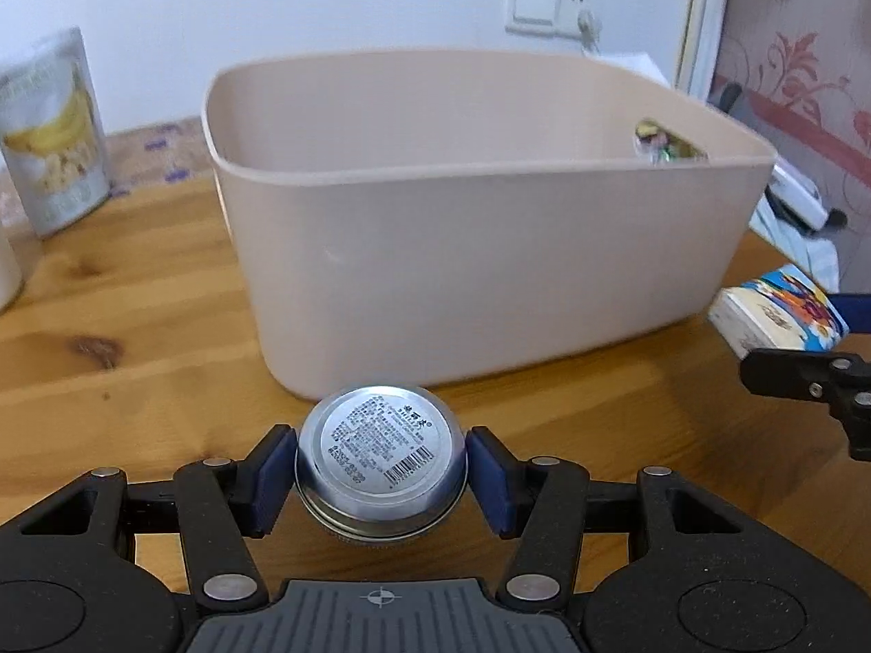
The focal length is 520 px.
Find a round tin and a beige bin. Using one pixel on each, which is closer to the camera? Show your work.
Round tin: at (381, 465), depth ≈ 13.0 cm
Beige bin: at (435, 217), depth ≈ 16.0 cm
Compare the depths: 13.0 < 16.0
Closer to the camera: round tin
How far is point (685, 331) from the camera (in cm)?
27.3
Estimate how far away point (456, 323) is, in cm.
20.1
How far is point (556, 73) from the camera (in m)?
0.342
